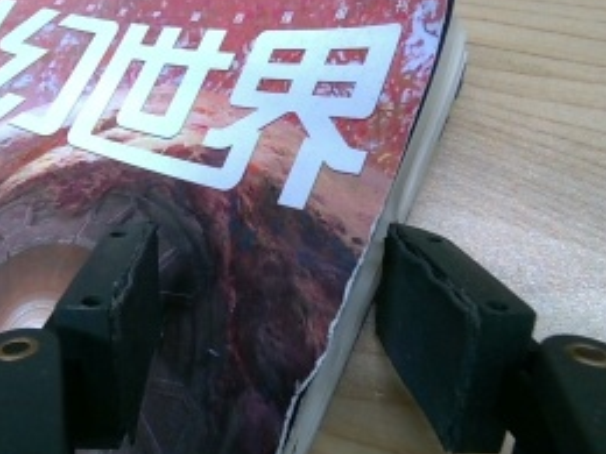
<question>is the magazine located at <122, 143> more distant from the lens than the surface at <252, 336>
A) No
B) Yes</question>
<answer>B</answer>
<question>I'm wondering how far the magazine located at <122, 143> is from the surface at <471, 87>.
A) 9 centimeters
B) 16 centimeters</question>
<answer>A</answer>
<question>What's the z-distance of the surface at <220, 220> from the camera?
A) 17 centimeters
B) 11 centimeters</question>
<answer>B</answer>
<question>How far from the camera would you say the surface at <5, 208> is?
A) 6 centimeters
B) 13 centimeters</question>
<answer>B</answer>
<question>What's the depth of the surface at <471, 87> in this frame?
A) 22 centimeters
B) 40 centimeters
C) 13 centimeters</question>
<answer>C</answer>
<question>Tell me how far it is between the surface at <5, 208> and the surface at <220, 220>.
A) 11 centimeters
B) 2 centimeters
C) 3 centimeters
D) 6 centimeters</question>
<answer>D</answer>
<question>what depth is the surface at <278, 362> at
A) 10 centimeters
B) 17 centimeters
C) 51 centimeters
D) 29 centimeters</question>
<answer>A</answer>
<question>The surface at <604, 161> — depth?
A) 12 centimeters
B) 25 centimeters
C) 3 centimeters
D) 6 centimeters</question>
<answer>A</answer>
